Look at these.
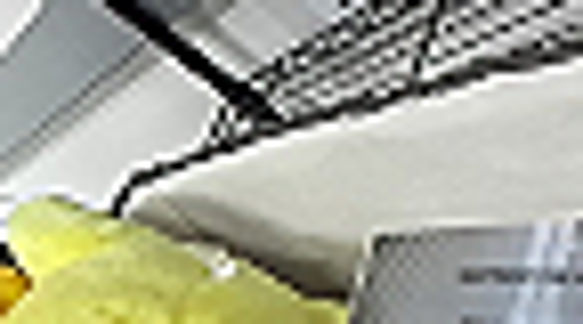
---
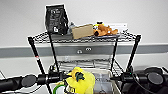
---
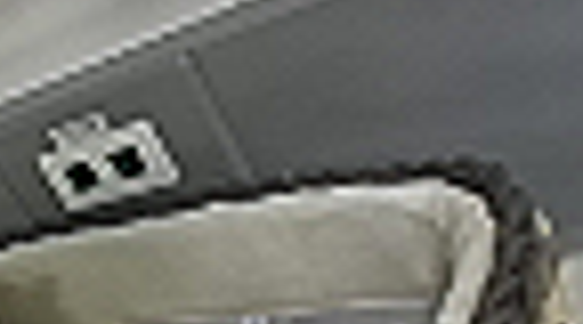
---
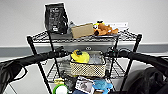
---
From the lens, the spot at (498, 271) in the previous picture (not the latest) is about 18.6 cm away.
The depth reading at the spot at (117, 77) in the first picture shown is 99.5 cm.
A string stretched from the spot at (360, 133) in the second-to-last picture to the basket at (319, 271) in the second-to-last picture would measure 6.6 cm.
